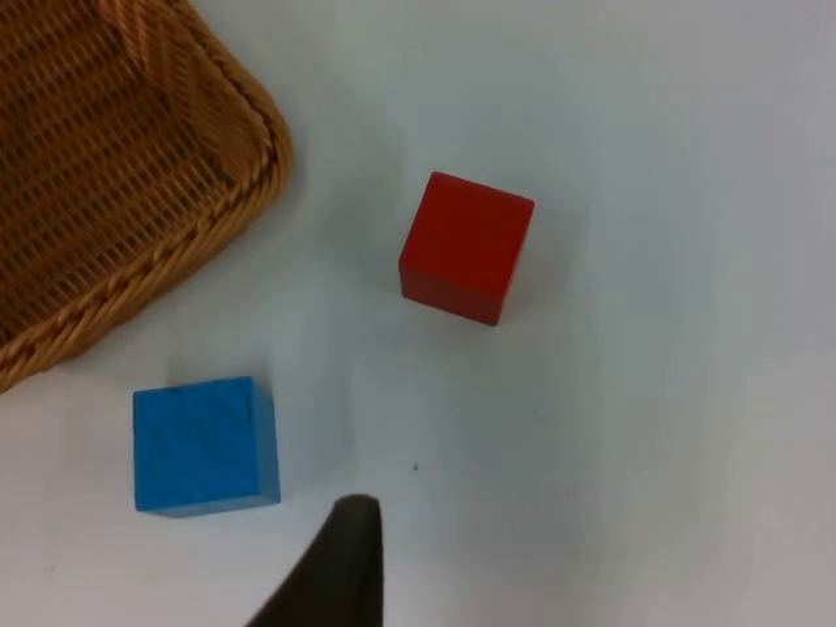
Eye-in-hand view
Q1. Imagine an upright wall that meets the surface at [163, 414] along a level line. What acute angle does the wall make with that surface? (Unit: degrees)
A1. 89

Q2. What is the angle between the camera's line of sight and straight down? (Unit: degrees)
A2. 19

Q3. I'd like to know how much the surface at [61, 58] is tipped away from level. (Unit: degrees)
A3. 2

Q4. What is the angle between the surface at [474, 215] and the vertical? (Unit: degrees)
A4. 90

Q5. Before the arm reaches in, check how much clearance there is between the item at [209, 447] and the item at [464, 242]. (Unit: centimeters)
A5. 7.9

